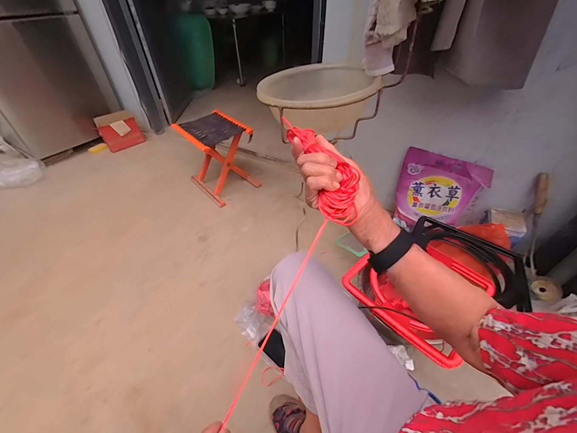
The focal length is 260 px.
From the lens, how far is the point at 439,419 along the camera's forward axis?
0.314 metres

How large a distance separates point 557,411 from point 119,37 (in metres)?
2.149

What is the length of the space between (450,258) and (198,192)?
1.148m

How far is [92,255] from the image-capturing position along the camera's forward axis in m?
1.122

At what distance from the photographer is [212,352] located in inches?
31.32

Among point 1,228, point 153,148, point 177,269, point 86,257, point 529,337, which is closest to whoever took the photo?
point 529,337

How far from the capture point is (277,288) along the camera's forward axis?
0.515m

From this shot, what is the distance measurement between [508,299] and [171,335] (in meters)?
1.001

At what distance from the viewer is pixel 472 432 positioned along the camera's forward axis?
0.263 m

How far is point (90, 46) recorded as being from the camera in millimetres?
1654

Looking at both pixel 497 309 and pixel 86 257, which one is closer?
pixel 497 309

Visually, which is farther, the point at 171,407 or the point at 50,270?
the point at 50,270

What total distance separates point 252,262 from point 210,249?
7.08 inches

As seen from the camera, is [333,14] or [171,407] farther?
[333,14]

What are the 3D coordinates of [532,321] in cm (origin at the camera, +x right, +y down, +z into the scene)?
(24.8, 10.7, 26.3)

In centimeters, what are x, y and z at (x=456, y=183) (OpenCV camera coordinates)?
(59.5, -11.5, 91.9)

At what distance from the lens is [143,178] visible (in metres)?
1.481

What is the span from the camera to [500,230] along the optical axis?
0.860 m

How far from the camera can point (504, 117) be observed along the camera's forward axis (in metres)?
0.782

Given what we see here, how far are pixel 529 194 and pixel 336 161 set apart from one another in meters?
0.931

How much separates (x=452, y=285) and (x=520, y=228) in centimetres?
78.6

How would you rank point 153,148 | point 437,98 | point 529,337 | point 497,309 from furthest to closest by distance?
point 153,148 > point 437,98 > point 497,309 > point 529,337

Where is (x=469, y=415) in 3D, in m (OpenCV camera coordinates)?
(0.201, 0.220, 0.286)
